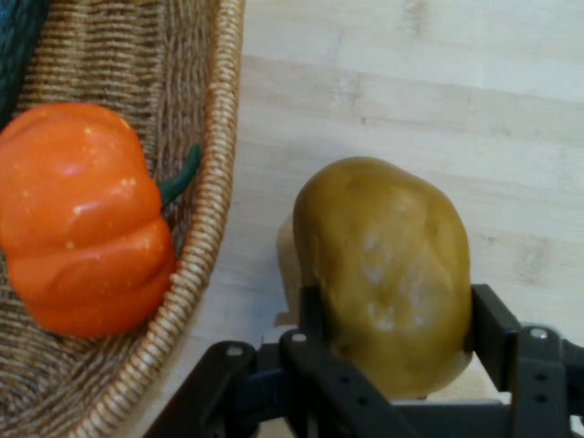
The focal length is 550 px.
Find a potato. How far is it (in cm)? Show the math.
Position in the image: (383, 265)
Endpoints: (319, 288), (469, 265)
Apparent size = √((469 − 319)² + (288 − 265)²) = 152 px
Physical size ≈ 4.7 cm
Distance = focal length × physical size / apparent size = 550 × 4.7 / 152 = 17.0 cm
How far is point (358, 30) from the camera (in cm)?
29.5
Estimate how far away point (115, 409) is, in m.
0.161
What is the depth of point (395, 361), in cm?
15.7
